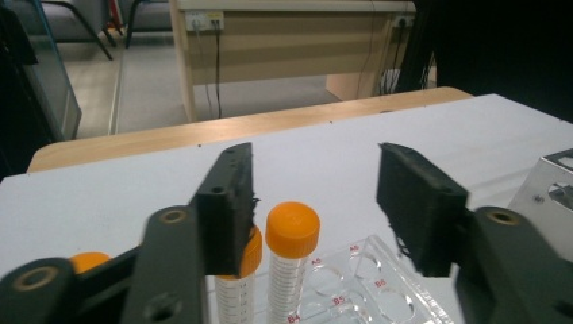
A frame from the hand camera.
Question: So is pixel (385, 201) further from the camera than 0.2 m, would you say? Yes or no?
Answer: No.

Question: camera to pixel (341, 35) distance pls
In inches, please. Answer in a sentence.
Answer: The camera sees pixel (341, 35) at a depth of 64.1 in.

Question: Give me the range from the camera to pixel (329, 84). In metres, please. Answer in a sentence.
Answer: From where the picture was taken, pixel (329, 84) is about 2.421 m away.

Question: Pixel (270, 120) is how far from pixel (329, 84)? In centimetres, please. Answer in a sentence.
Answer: The Euclidean distance from pixel (329, 84) to pixel (270, 120) measures 205.2 cm.

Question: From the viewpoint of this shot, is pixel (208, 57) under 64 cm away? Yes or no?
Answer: No.

